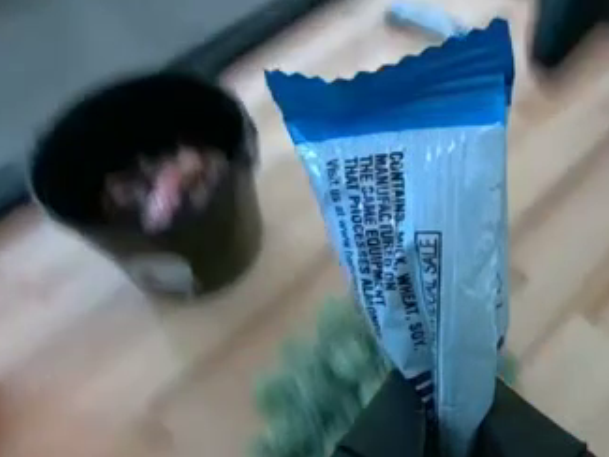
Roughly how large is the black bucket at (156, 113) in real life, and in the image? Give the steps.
True size ≈ 15.9 cm
Edge pixels: (76, 105), (258, 246)
Size in the image = √((258 − 76)² + (246 − 105)²) = 230 px
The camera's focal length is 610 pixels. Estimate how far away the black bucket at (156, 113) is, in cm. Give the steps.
Distance = focal length × true size ÷ size in the image = 610 × 15.9 ÷ 230 = 42.2 cm
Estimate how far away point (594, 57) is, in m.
0.573
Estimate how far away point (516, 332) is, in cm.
44.2
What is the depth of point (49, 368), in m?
0.449
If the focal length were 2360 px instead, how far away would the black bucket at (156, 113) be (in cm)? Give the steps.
Distance = focal length × true size ÷ size in the image = 2360 × 15.9 ÷ 230 = 163.1 cm
